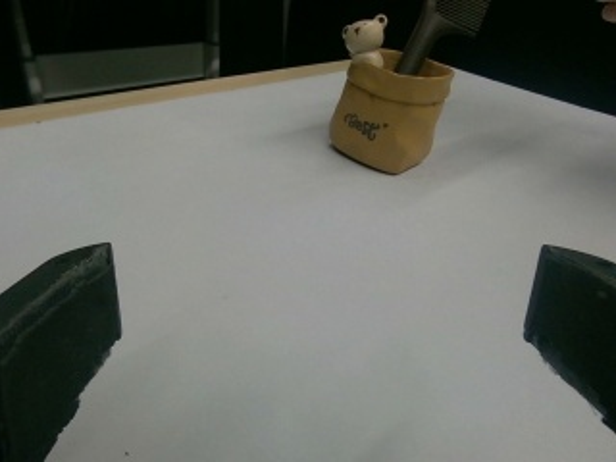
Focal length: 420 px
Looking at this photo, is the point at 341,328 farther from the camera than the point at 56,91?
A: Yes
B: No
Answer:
B
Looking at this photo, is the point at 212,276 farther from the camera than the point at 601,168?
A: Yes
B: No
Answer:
B
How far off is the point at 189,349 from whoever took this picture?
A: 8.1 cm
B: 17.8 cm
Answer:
B
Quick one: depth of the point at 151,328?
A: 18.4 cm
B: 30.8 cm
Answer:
A
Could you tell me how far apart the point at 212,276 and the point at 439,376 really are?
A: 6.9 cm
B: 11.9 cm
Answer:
B
